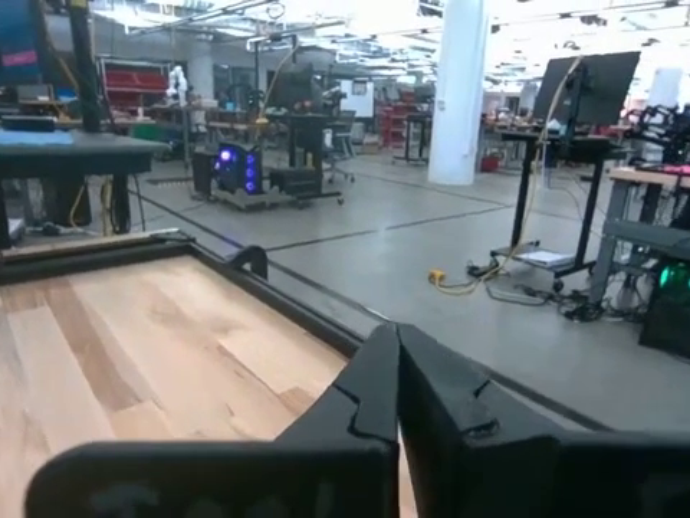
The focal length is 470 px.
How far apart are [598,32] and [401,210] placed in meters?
2.916

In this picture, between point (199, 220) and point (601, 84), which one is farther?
point (199, 220)

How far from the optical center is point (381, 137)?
624.6 centimetres

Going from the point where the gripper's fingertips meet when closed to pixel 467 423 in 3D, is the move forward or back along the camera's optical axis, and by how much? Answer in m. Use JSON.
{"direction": "back", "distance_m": 0.047}

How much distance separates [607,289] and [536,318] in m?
0.621

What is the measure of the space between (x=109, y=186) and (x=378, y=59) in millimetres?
5129

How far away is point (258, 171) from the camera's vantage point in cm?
525.4

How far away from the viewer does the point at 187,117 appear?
17.717ft

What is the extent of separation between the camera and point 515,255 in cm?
359.1

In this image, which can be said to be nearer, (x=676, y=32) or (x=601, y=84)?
(x=601, y=84)

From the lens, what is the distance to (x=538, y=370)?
7.354ft

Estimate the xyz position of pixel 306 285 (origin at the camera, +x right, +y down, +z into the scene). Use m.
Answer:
(-0.260, 0.181, 3.187)

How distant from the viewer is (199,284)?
0.677 meters

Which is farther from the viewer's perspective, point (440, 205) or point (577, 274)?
point (440, 205)

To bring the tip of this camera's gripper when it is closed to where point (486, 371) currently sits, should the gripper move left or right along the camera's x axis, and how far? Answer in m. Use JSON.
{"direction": "right", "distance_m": 0.667}

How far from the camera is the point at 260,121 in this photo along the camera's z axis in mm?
5426

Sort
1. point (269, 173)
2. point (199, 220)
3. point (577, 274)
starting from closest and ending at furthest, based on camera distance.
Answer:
point (577, 274)
point (199, 220)
point (269, 173)

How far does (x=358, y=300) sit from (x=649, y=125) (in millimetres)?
2086

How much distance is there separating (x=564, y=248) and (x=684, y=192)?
1186mm

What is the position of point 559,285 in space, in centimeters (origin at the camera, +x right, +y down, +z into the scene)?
(150.3, 18.6, 324.6)

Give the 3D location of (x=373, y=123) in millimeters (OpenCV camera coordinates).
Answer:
(379, -1840, 6328)

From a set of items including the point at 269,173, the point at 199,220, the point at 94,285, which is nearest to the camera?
the point at 94,285

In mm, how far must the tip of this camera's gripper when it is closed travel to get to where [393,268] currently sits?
3492

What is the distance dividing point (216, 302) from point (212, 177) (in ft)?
17.248

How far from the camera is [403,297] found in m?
3.065

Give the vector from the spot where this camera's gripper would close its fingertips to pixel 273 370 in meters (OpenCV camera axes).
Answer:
(-0.082, 0.092, 0.357)

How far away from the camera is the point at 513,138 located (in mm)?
3267
